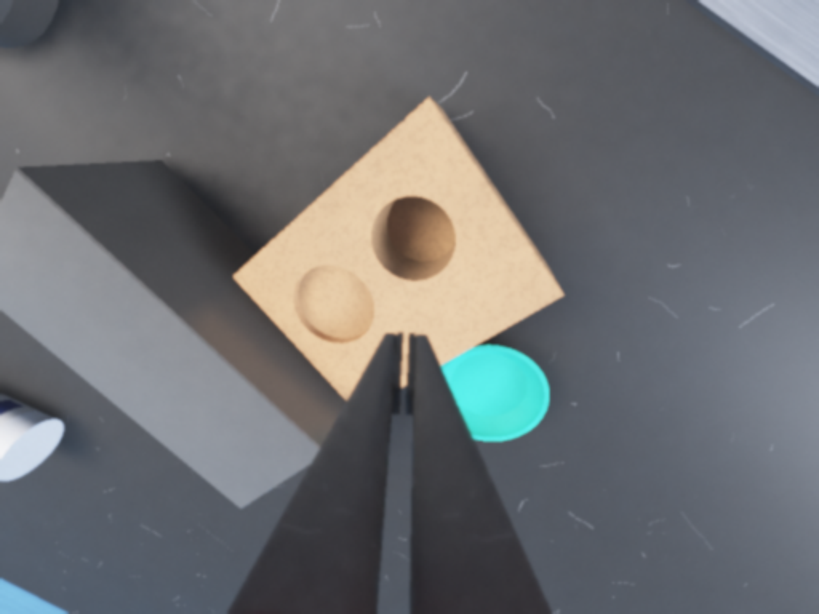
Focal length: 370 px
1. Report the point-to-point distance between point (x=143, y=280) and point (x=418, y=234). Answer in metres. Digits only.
0.112
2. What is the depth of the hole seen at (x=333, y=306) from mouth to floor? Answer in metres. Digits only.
0.005
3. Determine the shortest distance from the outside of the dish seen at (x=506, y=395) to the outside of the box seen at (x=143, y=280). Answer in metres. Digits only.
0.039
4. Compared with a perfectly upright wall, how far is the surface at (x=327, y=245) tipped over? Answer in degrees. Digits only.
90
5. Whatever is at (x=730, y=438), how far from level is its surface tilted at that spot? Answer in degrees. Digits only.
0
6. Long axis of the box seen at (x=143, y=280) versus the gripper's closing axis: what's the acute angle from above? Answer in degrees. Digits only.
45
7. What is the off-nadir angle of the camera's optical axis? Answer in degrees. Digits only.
25
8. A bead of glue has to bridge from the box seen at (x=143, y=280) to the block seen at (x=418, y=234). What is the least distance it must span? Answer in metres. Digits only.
0.005
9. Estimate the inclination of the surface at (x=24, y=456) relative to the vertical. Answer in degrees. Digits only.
0
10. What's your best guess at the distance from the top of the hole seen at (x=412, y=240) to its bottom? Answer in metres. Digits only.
0.028
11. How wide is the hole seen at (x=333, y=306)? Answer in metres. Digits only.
0.037
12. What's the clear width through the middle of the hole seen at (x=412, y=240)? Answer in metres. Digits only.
0.033
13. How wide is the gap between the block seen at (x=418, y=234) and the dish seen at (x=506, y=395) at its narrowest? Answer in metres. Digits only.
0.012
